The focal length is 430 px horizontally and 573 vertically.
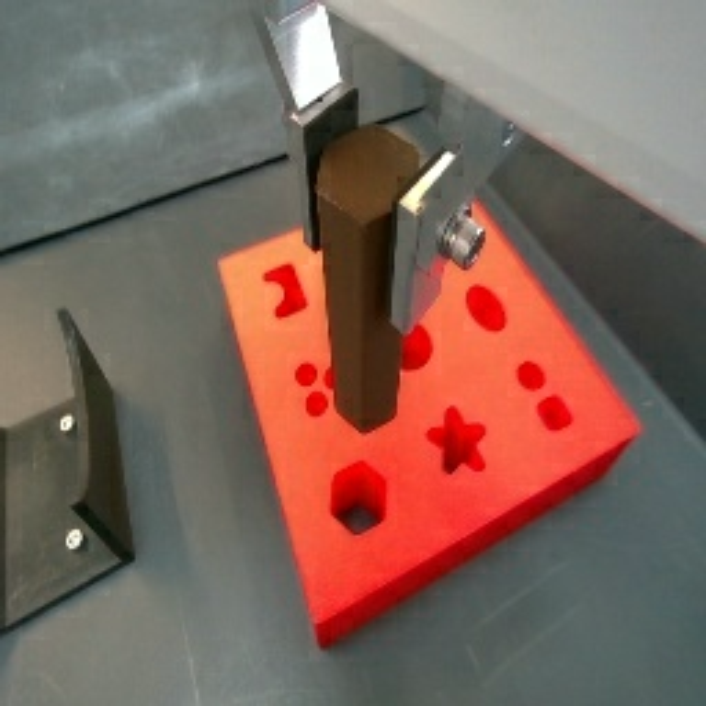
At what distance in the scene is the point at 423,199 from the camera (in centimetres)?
11.0

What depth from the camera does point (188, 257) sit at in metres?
0.424

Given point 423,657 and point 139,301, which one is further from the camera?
point 139,301

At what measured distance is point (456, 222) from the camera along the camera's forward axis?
11.5 cm

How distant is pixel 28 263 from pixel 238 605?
1.124 ft

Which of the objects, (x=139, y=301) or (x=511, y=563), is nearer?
(x=511, y=563)

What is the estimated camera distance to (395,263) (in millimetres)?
126

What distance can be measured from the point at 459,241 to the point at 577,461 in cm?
20.5

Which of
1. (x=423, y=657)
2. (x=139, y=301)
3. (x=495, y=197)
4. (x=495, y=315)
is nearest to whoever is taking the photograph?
(x=423, y=657)

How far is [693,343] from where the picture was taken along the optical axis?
1.025ft

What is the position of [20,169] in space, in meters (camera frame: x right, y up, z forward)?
(-0.325, 0.138, 0.427)

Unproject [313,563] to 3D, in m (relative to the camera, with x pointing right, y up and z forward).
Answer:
(-0.018, -0.088, 0.238)

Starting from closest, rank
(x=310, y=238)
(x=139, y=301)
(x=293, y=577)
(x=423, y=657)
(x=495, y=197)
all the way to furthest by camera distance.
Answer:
(x=310, y=238), (x=423, y=657), (x=293, y=577), (x=139, y=301), (x=495, y=197)

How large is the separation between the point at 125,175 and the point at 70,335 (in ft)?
0.688

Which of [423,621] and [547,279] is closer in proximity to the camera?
[423,621]

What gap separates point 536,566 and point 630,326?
18.1 centimetres

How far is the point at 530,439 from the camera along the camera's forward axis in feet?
0.899

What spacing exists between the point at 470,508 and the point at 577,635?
0.097m

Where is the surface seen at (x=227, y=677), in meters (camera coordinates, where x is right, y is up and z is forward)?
(-0.070, -0.146, 0.256)

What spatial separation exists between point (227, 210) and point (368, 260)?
368 millimetres

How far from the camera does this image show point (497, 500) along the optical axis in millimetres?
255

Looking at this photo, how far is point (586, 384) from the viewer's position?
293 millimetres

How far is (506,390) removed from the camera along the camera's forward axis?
0.292 metres
